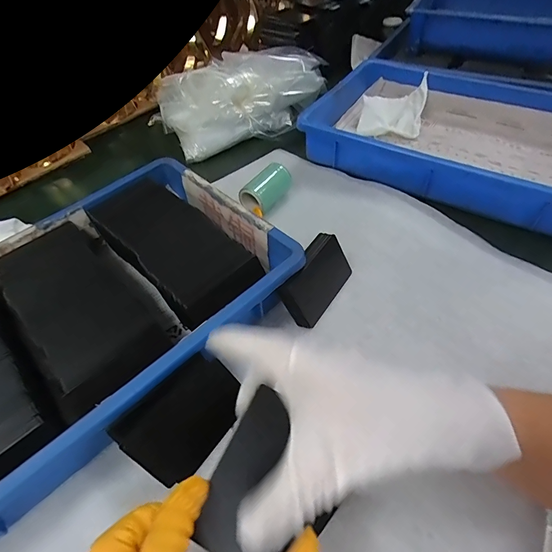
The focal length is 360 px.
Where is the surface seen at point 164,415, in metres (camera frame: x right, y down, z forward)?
(-0.088, 0.111, 0.286)

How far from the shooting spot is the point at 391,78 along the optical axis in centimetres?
58.0

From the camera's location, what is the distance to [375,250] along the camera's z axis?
0.409 meters

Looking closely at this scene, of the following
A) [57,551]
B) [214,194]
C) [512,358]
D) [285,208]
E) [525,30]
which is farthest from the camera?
[525,30]

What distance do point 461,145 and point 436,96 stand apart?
103 mm

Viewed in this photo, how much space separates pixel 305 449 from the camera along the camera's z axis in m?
0.177

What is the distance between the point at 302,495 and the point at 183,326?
22.7cm

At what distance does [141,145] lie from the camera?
0.578 metres

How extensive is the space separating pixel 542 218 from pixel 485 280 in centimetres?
9.5

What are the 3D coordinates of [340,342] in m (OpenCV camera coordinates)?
(0.062, 0.063, 0.342)

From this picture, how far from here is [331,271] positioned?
0.372 m

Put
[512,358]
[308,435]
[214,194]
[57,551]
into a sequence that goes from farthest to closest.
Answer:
[214,194] > [512,358] > [57,551] > [308,435]

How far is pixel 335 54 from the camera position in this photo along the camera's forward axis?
2.163 ft

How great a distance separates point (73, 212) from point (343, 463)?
377mm

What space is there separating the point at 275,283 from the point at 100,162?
413 mm

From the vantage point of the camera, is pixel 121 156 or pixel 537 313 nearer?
pixel 537 313

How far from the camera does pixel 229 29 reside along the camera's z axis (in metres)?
0.768

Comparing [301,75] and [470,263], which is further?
[301,75]

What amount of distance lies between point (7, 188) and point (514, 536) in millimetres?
673

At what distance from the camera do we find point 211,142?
0.528 m

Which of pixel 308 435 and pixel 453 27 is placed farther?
pixel 453 27

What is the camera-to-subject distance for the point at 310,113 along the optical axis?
48.5cm

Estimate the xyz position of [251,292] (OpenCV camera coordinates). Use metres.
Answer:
(-0.022, 0.015, 0.326)
